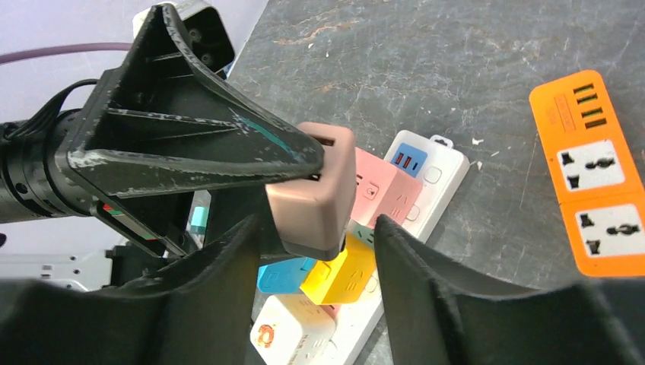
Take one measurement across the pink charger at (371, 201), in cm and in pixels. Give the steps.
Real size ≈ 5.9 cm
Endpoints: (360, 225), (391, 164)
Size in pixels = √((391 - 360)² + (225 - 164)²) = 68 px
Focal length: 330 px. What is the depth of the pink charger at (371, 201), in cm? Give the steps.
Distance = focal length × real size / size in pixels = 330 × 5.9 / 68 = 28.6 cm
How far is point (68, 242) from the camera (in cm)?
70.8
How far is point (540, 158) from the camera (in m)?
0.292
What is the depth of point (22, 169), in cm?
15.7
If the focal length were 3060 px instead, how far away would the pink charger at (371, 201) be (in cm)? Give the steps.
Distance = focal length × real size / size in pixels = 3060 × 5.9 / 68 = 265.5 cm
